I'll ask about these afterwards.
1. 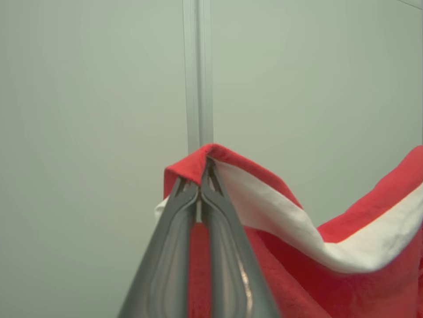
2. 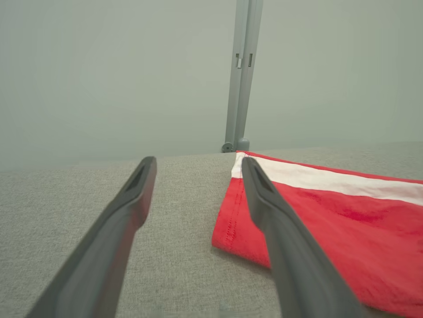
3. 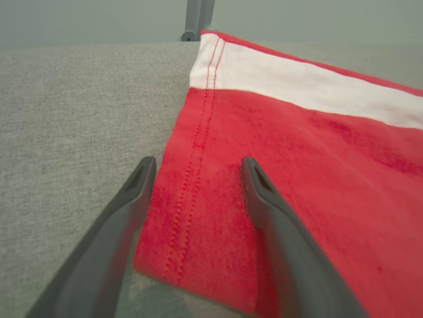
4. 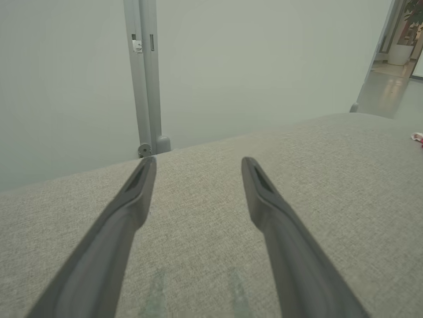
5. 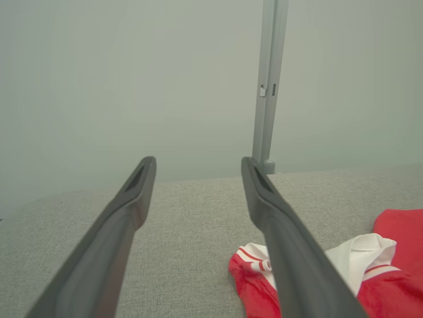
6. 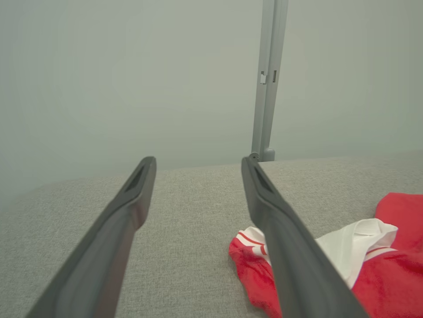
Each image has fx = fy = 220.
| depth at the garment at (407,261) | 18.5 cm |
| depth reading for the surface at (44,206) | 32.0 cm |
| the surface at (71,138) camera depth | 62.7 cm |
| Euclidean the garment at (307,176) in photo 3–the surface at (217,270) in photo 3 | 6.5 cm |
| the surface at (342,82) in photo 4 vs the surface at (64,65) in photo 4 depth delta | 54.3 cm |
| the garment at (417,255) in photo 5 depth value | 22.9 cm |
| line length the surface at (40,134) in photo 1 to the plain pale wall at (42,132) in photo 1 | 0.5 cm |
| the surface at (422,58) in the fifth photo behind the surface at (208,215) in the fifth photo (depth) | 36.3 cm |
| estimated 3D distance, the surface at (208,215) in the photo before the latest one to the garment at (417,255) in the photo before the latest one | 23.3 cm |
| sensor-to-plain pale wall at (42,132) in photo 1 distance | 39.6 cm |
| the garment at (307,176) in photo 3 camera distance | 11.5 cm |
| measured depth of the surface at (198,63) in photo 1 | 53.9 cm |
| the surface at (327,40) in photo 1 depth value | 70.4 cm |
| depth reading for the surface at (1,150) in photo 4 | 39.2 cm |
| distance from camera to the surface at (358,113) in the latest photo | 74.8 cm |
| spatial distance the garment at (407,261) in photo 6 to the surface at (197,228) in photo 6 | 19.9 cm |
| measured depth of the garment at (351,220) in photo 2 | 23.0 cm |
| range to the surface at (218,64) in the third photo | 14.0 cm |
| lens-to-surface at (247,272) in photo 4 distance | 14.5 cm |
